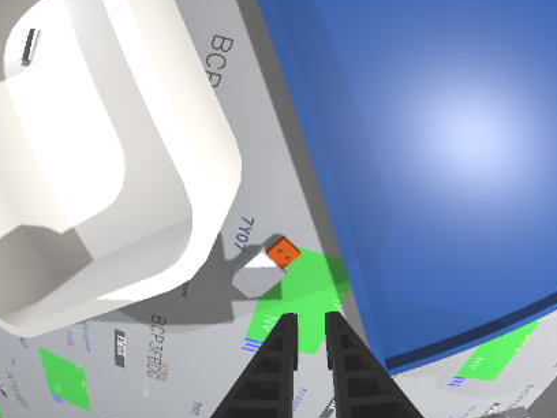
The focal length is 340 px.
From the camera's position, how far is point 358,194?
0.502 ft

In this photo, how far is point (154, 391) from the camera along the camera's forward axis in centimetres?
21.6

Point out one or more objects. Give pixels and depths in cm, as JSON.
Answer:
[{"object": "USB stick", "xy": [265, 268], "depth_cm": 16.3}, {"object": "bin", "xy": [64, 116], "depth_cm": 14.3}, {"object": "bolt", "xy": [27, 48], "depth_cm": 12.6}, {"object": "tray", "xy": [455, 78], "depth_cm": 13.1}]

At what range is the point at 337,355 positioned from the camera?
4.40 inches

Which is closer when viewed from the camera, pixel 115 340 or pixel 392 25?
pixel 392 25

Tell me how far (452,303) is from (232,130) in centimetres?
15.4

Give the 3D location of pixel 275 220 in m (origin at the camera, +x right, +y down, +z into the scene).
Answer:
(-0.002, 0.006, 0.163)

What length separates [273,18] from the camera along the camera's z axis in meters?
0.118

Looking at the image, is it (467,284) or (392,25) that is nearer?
(392,25)

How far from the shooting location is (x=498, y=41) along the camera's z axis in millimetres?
122

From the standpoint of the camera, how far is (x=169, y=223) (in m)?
0.162

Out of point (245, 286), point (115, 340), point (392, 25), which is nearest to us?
point (392, 25)

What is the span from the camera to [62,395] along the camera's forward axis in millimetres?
232

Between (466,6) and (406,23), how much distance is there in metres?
0.033

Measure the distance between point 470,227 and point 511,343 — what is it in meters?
0.118

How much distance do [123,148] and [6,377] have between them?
0.296 metres

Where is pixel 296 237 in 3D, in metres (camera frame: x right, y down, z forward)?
(0.009, 0.014, 0.165)

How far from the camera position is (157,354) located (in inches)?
7.89
